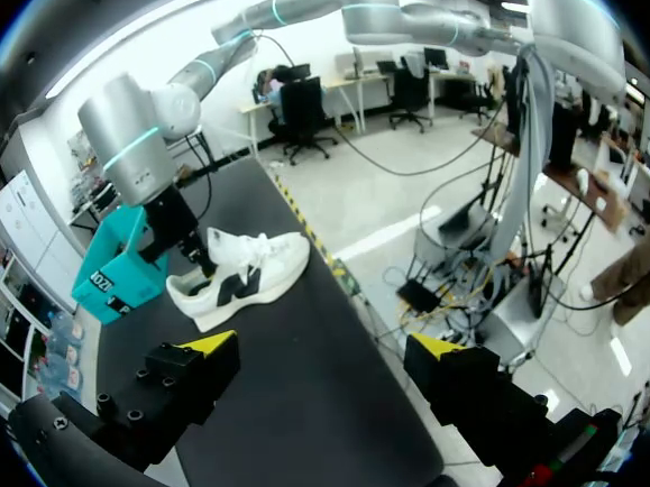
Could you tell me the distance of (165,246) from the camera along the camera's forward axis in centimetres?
29.7

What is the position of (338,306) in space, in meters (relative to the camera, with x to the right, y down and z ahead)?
(0.024, 0.110, 0.403)

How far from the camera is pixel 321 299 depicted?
1.378 ft

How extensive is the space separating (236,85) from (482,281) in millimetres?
3262

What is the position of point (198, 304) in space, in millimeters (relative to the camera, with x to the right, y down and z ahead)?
(-226, 109, 370)

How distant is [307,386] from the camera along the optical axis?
31.1cm

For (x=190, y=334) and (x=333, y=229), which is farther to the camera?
(x=333, y=229)

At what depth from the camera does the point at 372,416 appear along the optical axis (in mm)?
261

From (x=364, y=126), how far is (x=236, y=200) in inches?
112.00

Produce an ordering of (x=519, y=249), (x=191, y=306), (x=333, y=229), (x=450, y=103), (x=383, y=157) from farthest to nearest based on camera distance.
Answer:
(x=450, y=103) → (x=383, y=157) → (x=333, y=229) → (x=519, y=249) → (x=191, y=306)

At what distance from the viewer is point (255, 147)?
262.8 centimetres

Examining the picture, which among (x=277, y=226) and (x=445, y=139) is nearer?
(x=277, y=226)

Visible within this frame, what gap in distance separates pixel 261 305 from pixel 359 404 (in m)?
0.255

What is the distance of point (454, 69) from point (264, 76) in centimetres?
351.3

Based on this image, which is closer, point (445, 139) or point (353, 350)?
point (353, 350)

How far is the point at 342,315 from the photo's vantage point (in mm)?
388

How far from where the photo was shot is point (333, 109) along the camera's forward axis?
321.0cm

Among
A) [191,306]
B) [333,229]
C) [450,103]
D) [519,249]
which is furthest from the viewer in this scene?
[450,103]

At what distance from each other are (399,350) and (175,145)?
9.251 ft

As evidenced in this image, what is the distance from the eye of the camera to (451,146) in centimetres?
241.9

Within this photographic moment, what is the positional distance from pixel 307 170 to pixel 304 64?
1.131 meters

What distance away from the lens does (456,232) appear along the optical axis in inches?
39.41

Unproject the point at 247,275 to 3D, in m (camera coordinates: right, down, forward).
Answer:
(-0.140, 0.058, 0.410)
